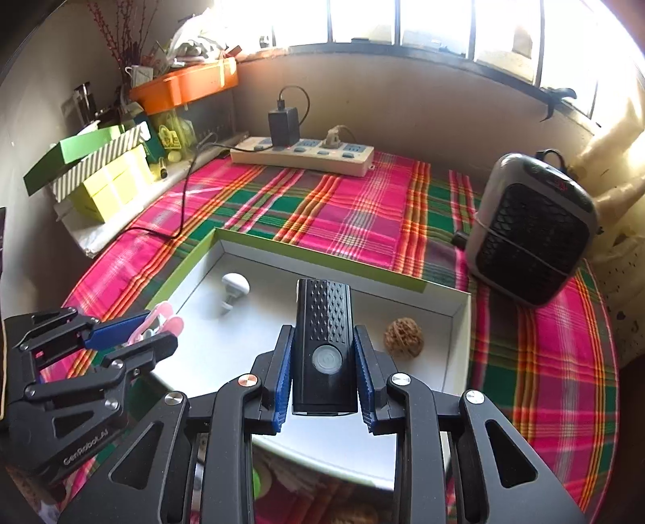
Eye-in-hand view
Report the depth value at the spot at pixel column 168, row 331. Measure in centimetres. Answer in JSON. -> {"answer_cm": 13.4}
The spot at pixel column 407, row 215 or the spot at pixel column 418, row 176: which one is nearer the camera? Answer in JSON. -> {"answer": "spot at pixel column 407, row 215"}
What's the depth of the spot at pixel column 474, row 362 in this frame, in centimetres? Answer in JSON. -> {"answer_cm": 16.6}
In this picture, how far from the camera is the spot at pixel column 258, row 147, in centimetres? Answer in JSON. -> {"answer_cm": 39.0}
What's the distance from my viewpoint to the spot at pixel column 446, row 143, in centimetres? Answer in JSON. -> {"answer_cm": 38.5}
